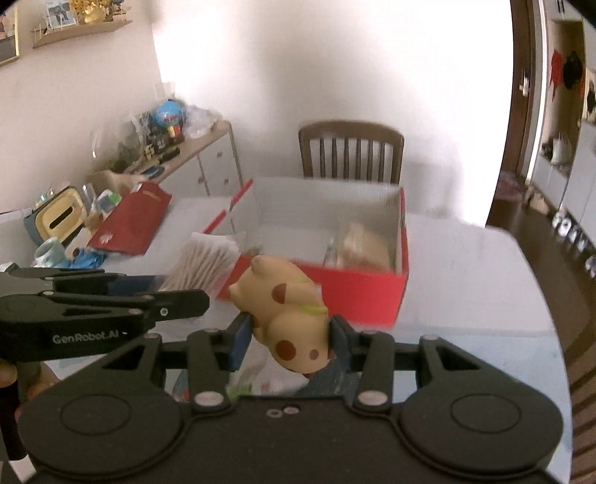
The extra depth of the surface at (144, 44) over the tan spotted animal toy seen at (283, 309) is 75.7 cm.
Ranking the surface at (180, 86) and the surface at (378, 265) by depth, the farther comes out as the surface at (180, 86).
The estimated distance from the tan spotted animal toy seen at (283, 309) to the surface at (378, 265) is 27.5 cm.
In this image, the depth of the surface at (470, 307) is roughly 35.0 cm.
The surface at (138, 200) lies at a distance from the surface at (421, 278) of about 64.8 cm.
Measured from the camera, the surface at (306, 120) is 110.4 cm away.
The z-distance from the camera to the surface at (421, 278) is 40.9 cm.
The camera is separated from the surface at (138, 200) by 60.9 cm.
